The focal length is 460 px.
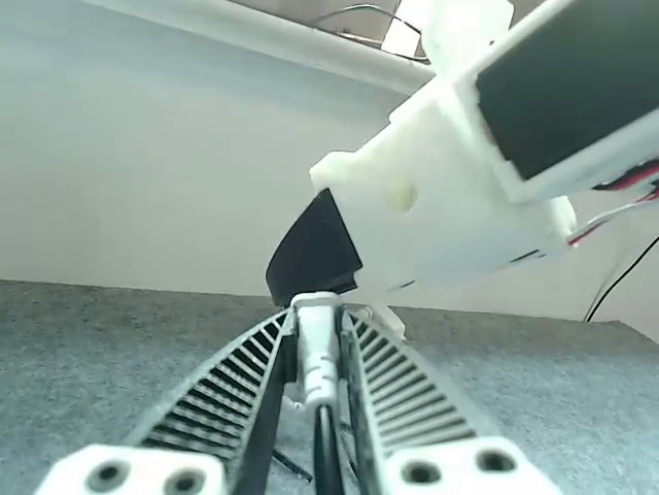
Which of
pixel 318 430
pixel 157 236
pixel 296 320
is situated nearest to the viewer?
pixel 318 430

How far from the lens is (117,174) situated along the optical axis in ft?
1.33

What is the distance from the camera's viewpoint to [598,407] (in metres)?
0.49

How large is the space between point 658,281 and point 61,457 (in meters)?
0.76

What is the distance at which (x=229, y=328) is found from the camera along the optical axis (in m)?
0.46

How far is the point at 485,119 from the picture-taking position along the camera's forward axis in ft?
0.39

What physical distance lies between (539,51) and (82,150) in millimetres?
382

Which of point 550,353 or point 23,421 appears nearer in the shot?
point 23,421

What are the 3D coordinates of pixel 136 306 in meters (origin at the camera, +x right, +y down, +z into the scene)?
(-0.188, 0.057, 0.454)

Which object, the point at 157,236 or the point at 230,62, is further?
the point at 157,236

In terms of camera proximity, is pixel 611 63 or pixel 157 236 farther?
pixel 157 236

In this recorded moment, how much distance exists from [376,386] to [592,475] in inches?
15.06

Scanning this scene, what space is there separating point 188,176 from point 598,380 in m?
0.52

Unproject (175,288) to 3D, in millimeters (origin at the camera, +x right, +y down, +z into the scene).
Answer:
(-153, 40, 461)

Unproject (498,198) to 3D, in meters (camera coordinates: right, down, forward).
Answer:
(0.046, -0.013, 0.125)

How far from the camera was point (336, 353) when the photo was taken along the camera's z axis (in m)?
0.12

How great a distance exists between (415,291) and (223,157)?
273 mm

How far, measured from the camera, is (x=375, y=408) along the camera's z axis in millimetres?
89

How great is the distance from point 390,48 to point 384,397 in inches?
16.40

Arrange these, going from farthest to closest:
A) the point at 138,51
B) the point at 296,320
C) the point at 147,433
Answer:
the point at 138,51 → the point at 296,320 → the point at 147,433

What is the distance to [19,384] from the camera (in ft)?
1.04

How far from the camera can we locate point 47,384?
12.78 inches

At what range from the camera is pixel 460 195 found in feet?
0.43
